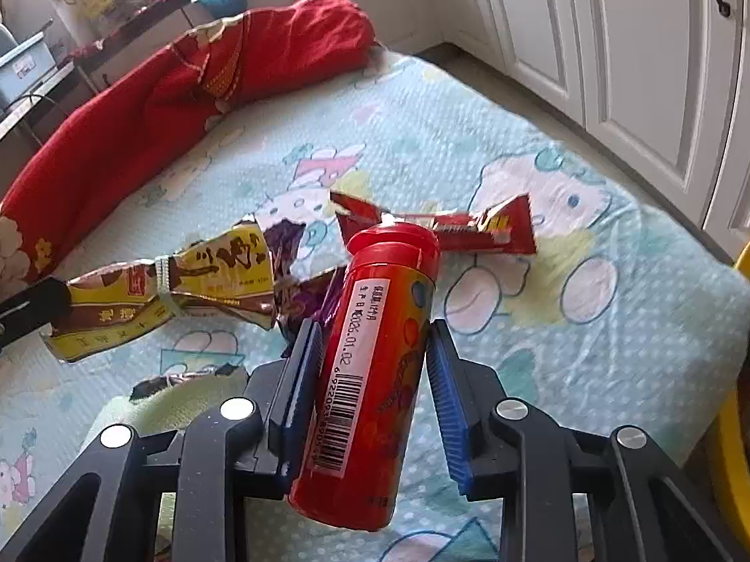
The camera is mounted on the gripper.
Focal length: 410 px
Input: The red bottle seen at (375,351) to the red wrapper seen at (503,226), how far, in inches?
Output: They're about 4.5 inches apart.
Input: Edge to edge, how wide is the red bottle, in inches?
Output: I'd estimate 1.0 inches.
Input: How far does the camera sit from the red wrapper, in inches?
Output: Roughly 7.6 inches.
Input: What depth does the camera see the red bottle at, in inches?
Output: 4.1 inches or so.
